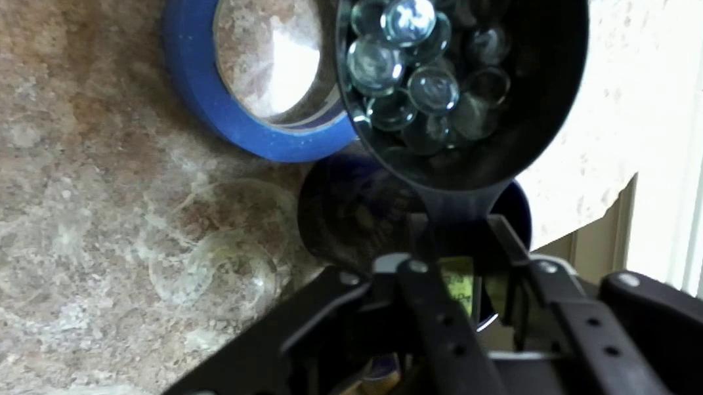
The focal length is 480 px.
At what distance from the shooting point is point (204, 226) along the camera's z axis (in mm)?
240

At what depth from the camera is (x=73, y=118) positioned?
0.648 ft

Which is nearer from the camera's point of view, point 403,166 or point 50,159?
point 403,166

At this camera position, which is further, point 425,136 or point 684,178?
point 684,178

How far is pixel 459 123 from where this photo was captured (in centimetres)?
17.5

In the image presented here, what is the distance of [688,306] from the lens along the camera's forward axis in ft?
0.35

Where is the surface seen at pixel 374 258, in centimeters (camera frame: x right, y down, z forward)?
(1.0, 2.7, 21.0)

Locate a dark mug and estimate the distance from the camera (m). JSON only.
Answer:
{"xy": [365, 210], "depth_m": 0.218}

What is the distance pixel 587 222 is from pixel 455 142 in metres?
0.33

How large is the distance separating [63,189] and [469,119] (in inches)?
6.53

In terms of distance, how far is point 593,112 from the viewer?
0.41m

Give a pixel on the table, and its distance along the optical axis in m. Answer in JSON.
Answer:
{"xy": [73, 155], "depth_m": 0.201}

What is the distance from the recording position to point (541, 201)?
0.40 metres

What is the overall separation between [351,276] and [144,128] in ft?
0.46

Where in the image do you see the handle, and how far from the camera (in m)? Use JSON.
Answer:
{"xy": [460, 202], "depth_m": 0.158}

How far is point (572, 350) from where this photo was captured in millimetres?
88

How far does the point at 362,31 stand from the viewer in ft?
0.53

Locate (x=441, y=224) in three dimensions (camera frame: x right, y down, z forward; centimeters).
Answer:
(3.0, 0.9, 16.0)

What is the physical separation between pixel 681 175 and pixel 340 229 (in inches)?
21.69

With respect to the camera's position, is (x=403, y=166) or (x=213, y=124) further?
(x=213, y=124)
